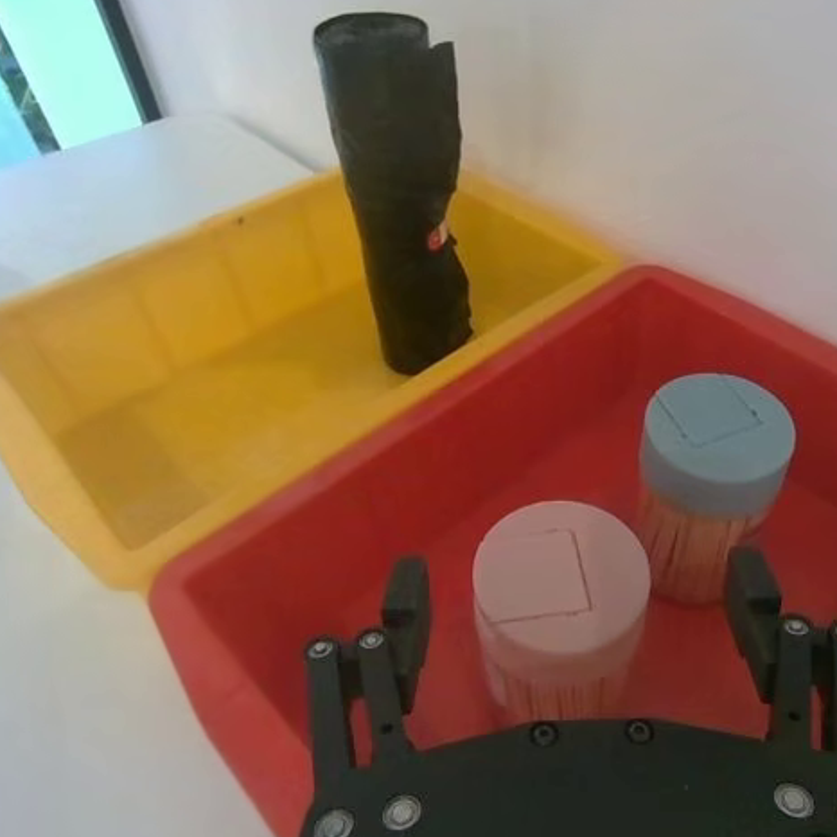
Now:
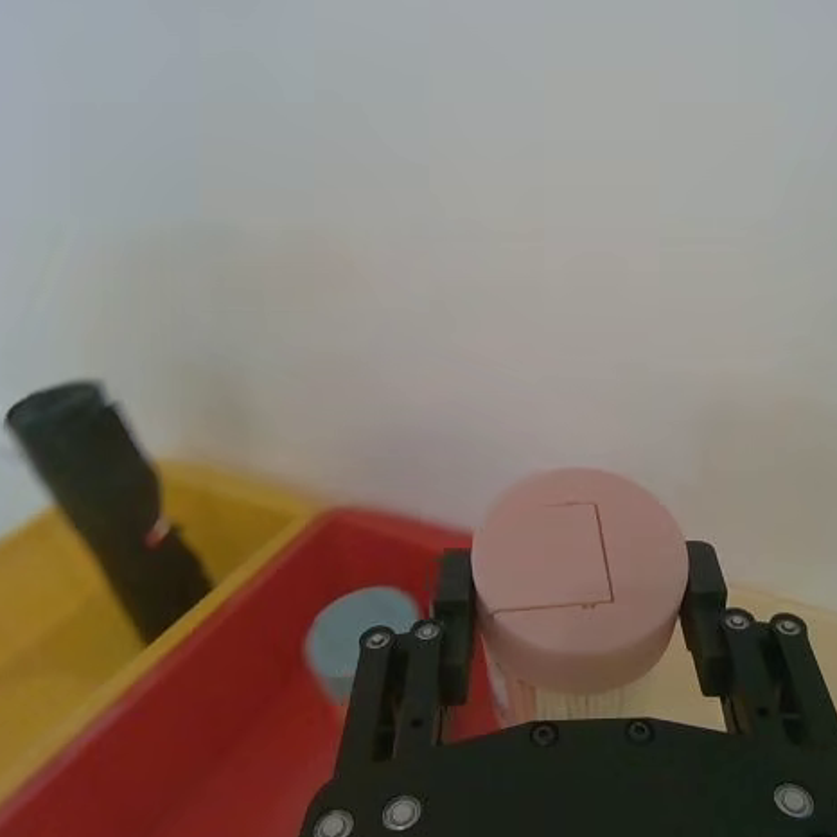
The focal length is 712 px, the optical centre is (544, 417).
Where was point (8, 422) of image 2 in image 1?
[316, 42]
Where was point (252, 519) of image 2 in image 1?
[534, 253]
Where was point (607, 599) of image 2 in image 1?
moved
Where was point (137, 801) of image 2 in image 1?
[388, 532]
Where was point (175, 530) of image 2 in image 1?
[451, 241]
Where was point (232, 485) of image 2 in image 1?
[517, 206]
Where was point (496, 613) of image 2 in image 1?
moved
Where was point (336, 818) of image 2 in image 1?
on the gripper
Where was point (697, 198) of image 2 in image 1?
out of view
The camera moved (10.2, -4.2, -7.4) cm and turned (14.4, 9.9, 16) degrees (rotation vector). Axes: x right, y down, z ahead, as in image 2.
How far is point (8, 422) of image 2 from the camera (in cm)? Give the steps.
Same point in image 1: (316, 42)
Lens distortion: too large to triangulate
Depth by eye ≈ 34.1 cm
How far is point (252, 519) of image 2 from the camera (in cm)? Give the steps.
Same point in image 1: (534, 253)
Lens distortion: small
Without the rotation = (534, 253) rotated by (-14.4, -9.9, -16) degrees = (392, 458)
Shift in x = 392 - 252 = 140 px
Pixels from centre = 392 - 544 = -152 px
Depth = (focal length · move right - pixels from centre · move ahead) / shift = (712 · 10.2 - (-152) · (-7.4)) / 140 = (7262.4 - 1124.8) / 140 = 6137.6 / 140 = 43.8 cm
